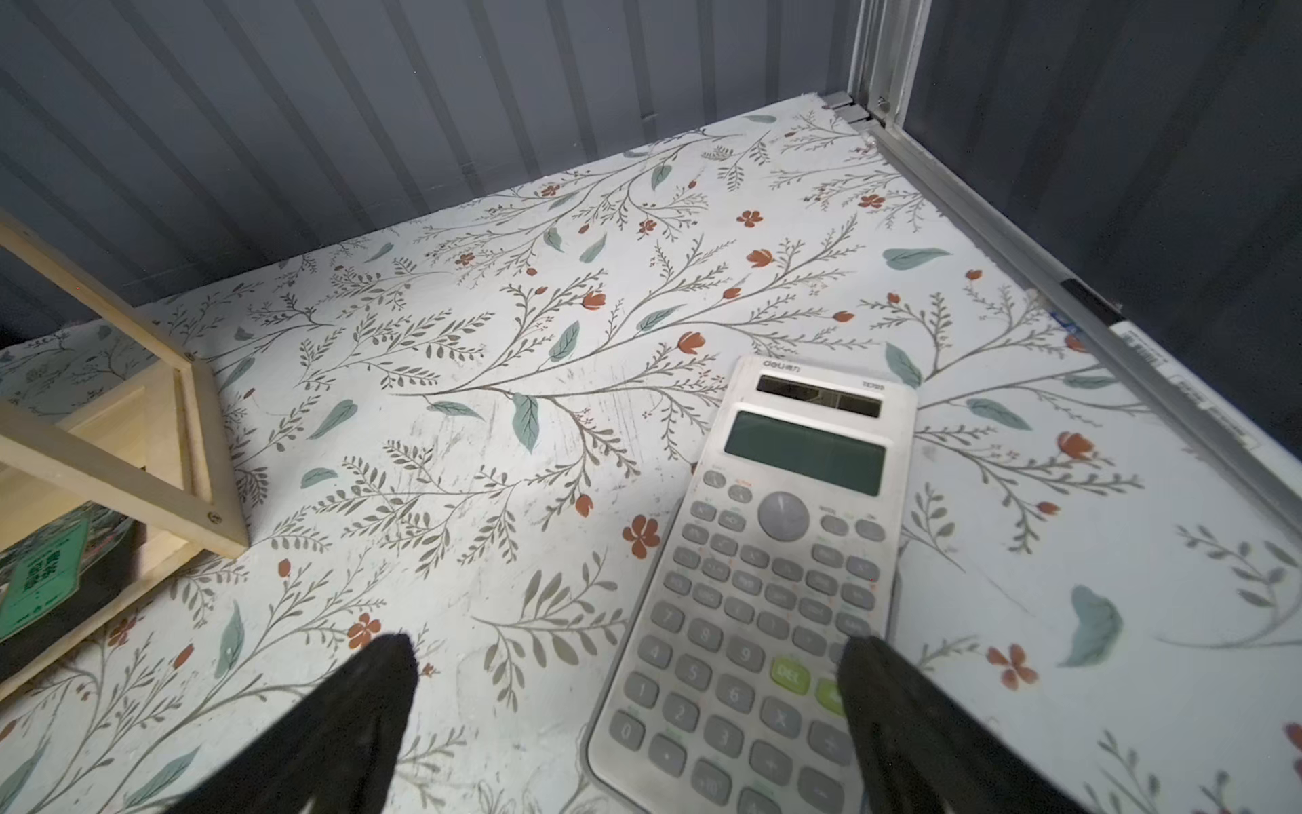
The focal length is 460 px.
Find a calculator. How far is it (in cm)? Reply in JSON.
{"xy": [716, 727], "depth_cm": 14.4}
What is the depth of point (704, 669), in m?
0.153
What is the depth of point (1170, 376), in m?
0.201
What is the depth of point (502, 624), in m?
0.190
